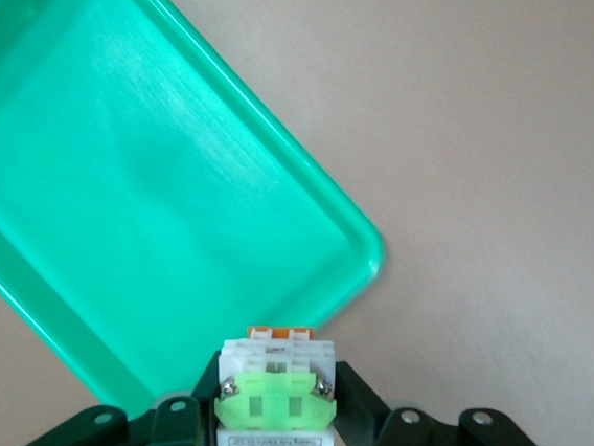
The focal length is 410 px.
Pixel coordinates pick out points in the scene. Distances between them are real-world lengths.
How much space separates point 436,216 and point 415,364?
0.382ft

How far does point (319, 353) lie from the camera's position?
0.13m

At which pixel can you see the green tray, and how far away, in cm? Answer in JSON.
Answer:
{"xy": [129, 191], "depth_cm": 32.2}

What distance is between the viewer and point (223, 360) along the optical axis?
5.04 inches

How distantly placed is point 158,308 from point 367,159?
0.666 feet

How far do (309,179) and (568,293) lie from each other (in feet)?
0.68

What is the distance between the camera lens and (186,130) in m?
0.31

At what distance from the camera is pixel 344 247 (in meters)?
0.30

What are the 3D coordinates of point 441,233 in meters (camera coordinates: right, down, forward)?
(0.107, 0.008, 0.295)

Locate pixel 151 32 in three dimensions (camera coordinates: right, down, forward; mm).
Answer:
(-108, -140, 306)

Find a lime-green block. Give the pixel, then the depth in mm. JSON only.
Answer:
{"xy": [276, 414], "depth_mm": 122}

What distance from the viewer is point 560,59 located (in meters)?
0.27

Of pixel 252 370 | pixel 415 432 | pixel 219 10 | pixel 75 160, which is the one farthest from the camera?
pixel 75 160

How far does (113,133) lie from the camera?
0.32 meters

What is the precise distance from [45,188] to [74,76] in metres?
0.09

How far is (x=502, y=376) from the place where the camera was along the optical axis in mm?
300

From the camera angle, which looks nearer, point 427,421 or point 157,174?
point 427,421

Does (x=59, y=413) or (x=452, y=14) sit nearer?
(x=452, y=14)

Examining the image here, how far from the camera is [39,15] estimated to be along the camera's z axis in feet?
1.03
